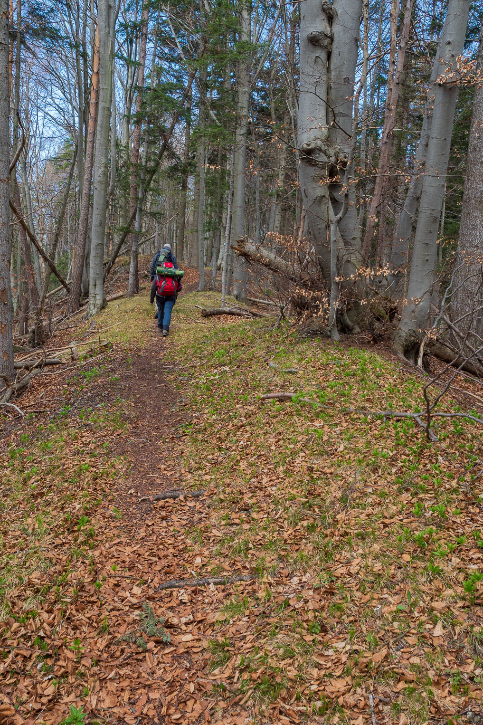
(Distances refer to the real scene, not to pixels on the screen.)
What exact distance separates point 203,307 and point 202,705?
11.8 m

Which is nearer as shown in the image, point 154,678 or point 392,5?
point 154,678

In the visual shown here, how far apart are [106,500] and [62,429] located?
5.67 ft

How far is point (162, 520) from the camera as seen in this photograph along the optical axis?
456cm

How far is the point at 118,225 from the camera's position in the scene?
20.3m

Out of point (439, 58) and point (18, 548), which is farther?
point (439, 58)

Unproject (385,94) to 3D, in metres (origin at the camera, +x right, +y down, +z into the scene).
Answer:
(4.95, -9.21, 14.61)

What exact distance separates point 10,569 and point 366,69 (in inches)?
392

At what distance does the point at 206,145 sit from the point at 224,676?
1525 cm

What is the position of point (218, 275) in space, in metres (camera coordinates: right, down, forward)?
(-1.29, -5.10, 25.81)

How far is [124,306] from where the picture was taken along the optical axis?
1392 centimetres

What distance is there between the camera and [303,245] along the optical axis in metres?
7.25

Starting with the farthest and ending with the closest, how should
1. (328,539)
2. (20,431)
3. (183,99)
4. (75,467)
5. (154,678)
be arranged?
(183,99) → (20,431) → (75,467) → (328,539) → (154,678)

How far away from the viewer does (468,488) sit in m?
4.10

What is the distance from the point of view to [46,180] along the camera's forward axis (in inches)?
1326

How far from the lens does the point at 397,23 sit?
31.4ft

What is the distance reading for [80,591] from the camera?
3.71 m

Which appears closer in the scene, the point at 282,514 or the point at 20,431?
the point at 282,514

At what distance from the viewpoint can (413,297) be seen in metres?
6.21

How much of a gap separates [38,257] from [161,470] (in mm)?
22142

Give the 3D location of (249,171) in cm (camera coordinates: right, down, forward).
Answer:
(34, -764, 1742)

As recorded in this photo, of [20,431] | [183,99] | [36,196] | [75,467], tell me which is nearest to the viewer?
[75,467]

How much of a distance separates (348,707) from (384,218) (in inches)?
312
